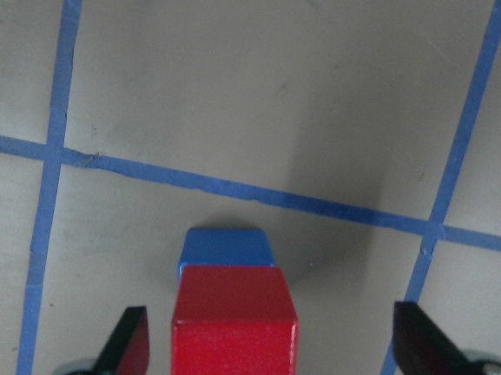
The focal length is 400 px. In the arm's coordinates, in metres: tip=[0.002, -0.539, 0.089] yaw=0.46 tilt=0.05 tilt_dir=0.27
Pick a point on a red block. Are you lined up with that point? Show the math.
Red block: pixel (234, 320)
Going straight down, the gripper lands at: (267, 312)
Error right in the image: about -0.013 m
Error up in the image: about 0.000 m
Image right, in the arm's axes = (cos(yaw), sin(yaw)) = (cos(0.46), sin(0.46)) = (0.896, 0.444)
Image up, in the arm's axes = (-sin(yaw), cos(yaw)) = (-0.444, 0.896)
Move = error right * image right + error up * image up = -0.013 * (0.896, 0.444) + 0.000 * (-0.444, 0.896) = (-0.012, -0.006) m
Goal = tip + move = (0.002, -0.539) + (-0.012, -0.006) = (-0.010, -0.545) m
Distance to move = sqrt((-0.012)^2 + (-0.006)^2) = 0.013 m
Lined up (within 0.02 m)? 0.013 < 0.02, so yes
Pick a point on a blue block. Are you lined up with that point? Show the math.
Blue block: pixel (207, 246)
Going straight down, the gripper lands at: (267, 312)
Error right in the image: about -0.025 m
Error up in the image: about 0.008 m
Image right, in the arm's axes = (cos(yaw), sin(yaw)) = (cos(0.46), sin(0.46)) = (0.896, 0.444)
Image up, in the arm's axes = (-sin(yaw), cos(yaw)) = (-0.444, 0.896)
Move = error right * image right + error up * image up = -0.025 * (0.896, 0.444) + 0.008 * (-0.444, 0.896) = (-0.026, -0.004) m
Goal = tip + move = (0.002, -0.539) + (-0.026, -0.004) = (-0.024, -0.543) m
Distance to move = sqrt((-0.026)^2 + (-0.004)^2) = 0.026 m
Lined up (within 0.02 m)? 0.026 >= 0.02, so no
